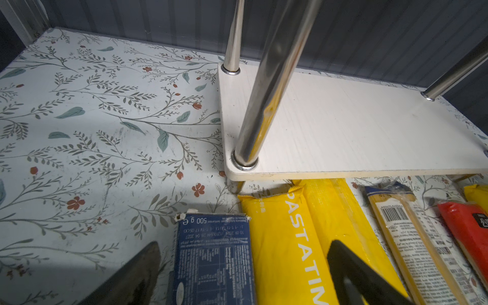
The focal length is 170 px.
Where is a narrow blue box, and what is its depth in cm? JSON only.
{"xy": [212, 276], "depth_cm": 14.6}
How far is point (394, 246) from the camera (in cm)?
22.1
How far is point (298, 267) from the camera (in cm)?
16.9
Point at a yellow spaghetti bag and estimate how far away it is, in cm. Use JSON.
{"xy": [292, 275], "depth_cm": 16.5}
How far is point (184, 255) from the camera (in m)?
0.15
